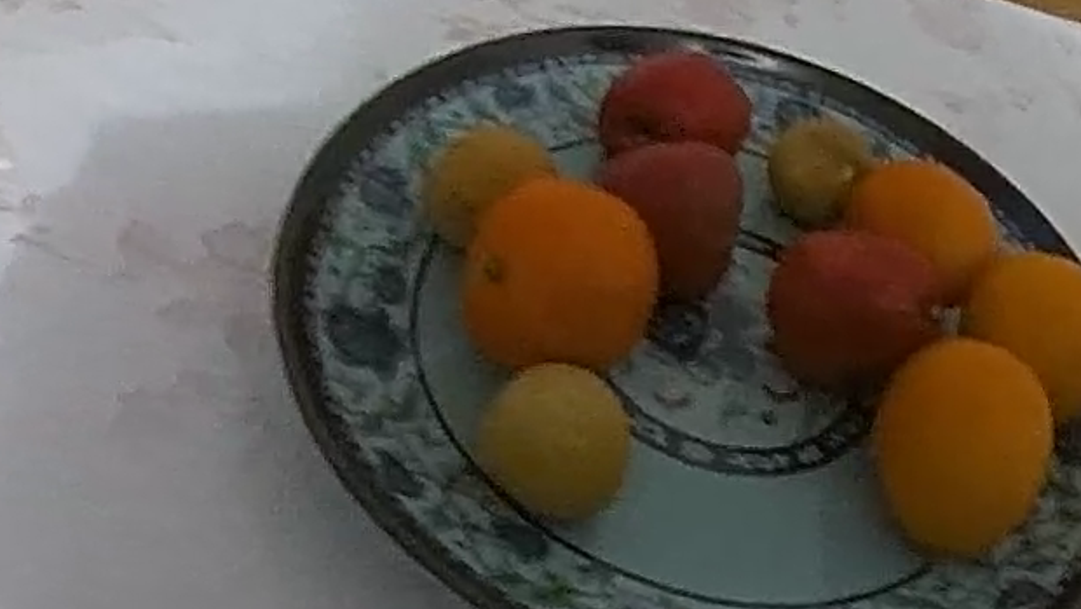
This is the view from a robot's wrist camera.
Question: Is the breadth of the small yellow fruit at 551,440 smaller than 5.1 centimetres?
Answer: yes

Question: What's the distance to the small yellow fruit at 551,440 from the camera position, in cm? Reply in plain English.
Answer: It's about 16.6 centimetres away.

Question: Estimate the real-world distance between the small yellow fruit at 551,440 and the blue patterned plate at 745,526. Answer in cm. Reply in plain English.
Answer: I'd say 4.1 centimetres.

